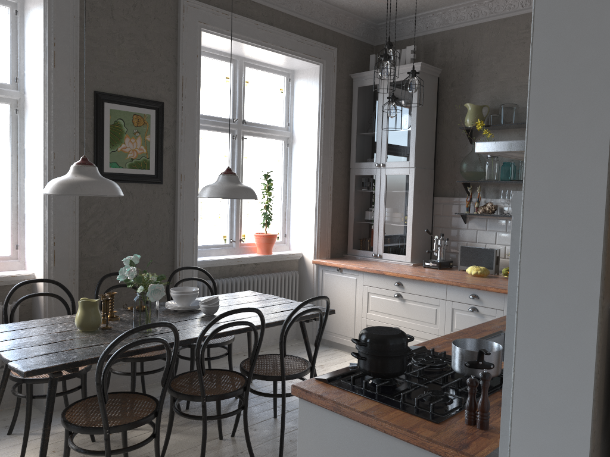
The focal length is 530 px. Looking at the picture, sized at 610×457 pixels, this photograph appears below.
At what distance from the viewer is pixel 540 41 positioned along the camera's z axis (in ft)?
3.73

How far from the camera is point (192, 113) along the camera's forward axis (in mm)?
4147

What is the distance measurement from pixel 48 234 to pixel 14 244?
1.44ft

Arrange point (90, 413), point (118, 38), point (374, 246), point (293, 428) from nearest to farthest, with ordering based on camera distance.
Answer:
point (90, 413)
point (293, 428)
point (118, 38)
point (374, 246)

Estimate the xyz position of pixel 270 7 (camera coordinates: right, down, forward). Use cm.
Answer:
(-51, -196, 467)

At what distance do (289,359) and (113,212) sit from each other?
165 centimetres

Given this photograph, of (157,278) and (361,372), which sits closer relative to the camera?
(361,372)

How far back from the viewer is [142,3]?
3817 millimetres

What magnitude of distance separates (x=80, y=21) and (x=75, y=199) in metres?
1.19

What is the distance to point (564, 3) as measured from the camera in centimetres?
110

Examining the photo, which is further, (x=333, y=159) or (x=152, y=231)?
(x=333, y=159)

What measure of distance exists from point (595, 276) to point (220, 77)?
8697 millimetres

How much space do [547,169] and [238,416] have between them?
2.64 metres

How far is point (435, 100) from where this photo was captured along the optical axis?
5.15 meters

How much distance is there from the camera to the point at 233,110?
4.93 meters

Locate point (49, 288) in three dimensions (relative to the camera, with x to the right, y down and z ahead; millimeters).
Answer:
(-1826, 393, 3465)

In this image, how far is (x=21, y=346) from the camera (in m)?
2.51

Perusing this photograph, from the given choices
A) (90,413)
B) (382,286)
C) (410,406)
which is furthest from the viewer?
(382,286)

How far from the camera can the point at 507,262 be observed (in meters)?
4.74

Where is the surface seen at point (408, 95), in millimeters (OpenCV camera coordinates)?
(769, -1261, 4997)

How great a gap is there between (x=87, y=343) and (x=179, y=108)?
2.08 meters

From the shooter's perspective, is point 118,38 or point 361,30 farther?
point 361,30

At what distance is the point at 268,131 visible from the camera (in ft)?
17.2
